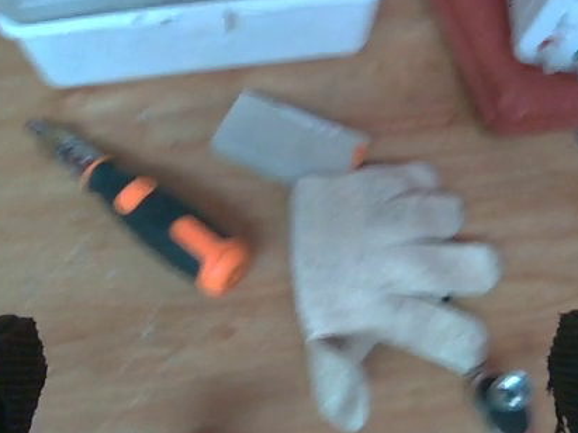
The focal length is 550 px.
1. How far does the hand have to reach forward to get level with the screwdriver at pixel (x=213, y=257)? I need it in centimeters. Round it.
~17 cm
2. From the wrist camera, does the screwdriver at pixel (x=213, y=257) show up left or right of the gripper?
Left
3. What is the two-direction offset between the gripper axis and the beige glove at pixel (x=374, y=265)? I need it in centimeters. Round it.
Right: 5 cm / down: 13 cm
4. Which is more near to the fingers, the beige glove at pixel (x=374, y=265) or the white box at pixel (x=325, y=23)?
The beige glove
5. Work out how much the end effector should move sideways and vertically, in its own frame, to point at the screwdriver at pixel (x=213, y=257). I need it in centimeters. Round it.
Left: 5 cm / down: 12 cm
